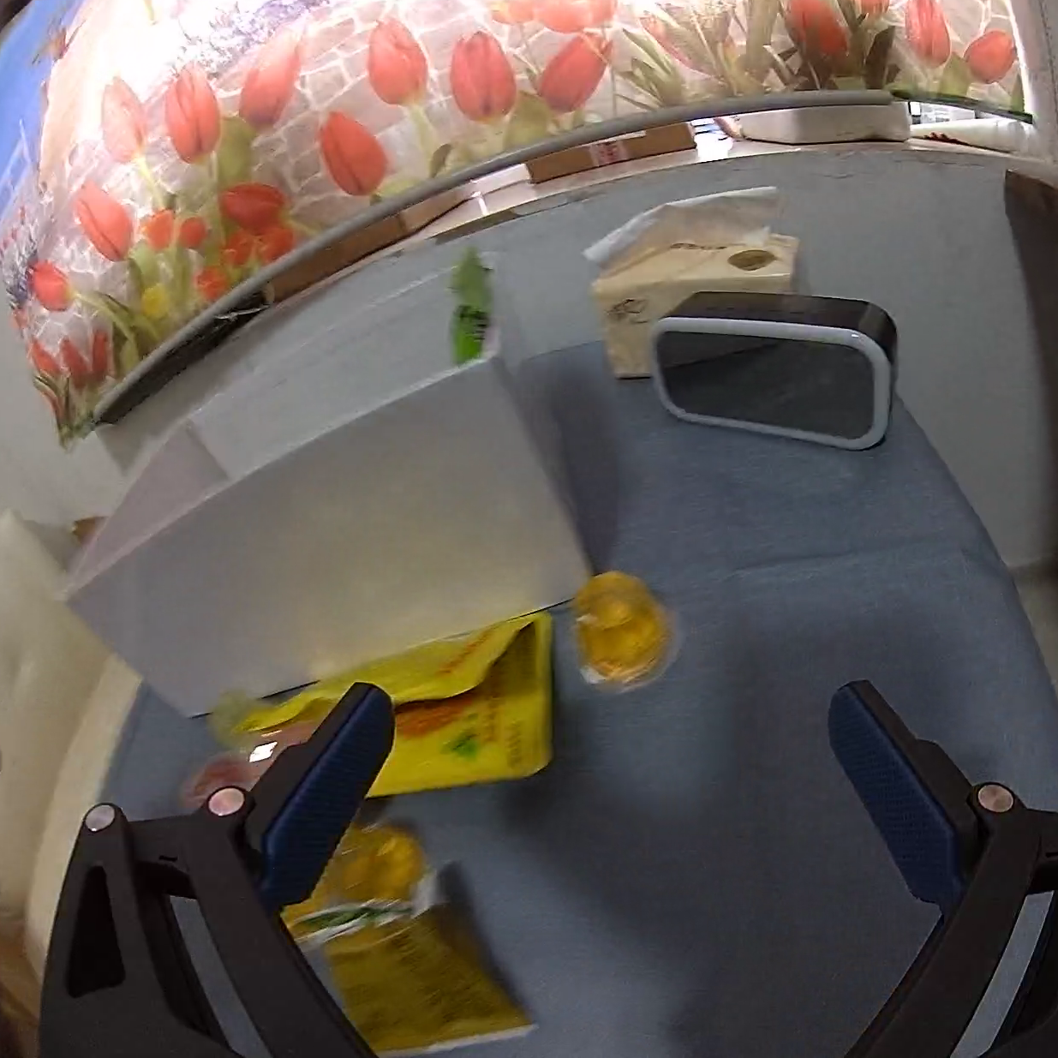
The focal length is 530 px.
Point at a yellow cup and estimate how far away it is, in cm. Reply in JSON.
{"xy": [620, 626], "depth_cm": 19.2}
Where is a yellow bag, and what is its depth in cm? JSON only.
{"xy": [462, 714], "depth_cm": 18.8}
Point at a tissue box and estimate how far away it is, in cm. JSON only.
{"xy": [692, 287], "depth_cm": 29.6}
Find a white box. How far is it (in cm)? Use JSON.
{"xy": [332, 535], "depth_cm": 18.8}
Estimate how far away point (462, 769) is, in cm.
17.0
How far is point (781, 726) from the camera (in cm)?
17.1
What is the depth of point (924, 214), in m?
0.385
